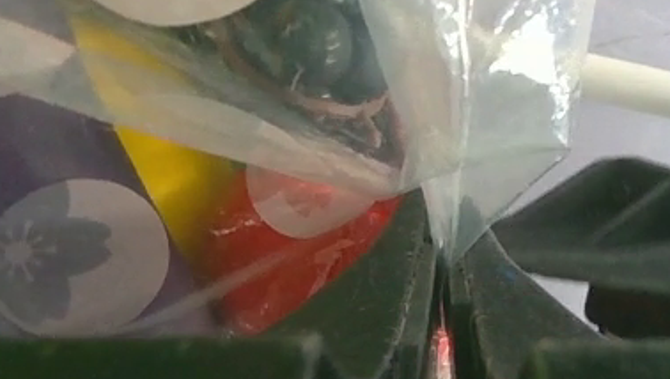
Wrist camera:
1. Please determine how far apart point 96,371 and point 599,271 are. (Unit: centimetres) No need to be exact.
Roughly 18 centimetres in a straight line.
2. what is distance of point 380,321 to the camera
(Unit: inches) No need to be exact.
Point 380,321 sits about 3 inches away.
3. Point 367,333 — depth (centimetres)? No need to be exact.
Point 367,333 sits about 8 centimetres away.
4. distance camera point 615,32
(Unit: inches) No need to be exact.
Maybe 23 inches.
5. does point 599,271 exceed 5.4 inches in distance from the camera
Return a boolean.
True
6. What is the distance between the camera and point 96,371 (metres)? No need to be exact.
Roughly 0.04 metres from the viewpoint.
